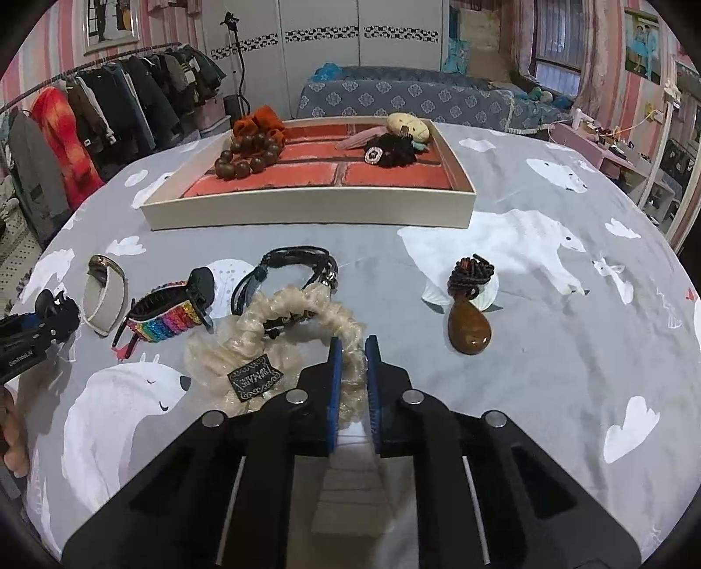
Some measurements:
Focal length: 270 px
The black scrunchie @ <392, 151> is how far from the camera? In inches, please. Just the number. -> 11.5
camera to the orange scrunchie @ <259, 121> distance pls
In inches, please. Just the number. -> 13.4
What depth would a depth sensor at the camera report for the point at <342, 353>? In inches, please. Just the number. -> 4.7
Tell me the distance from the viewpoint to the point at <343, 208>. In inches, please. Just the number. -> 8.4
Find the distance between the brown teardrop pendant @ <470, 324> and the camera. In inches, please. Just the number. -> 5.7
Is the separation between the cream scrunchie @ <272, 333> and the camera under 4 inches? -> no
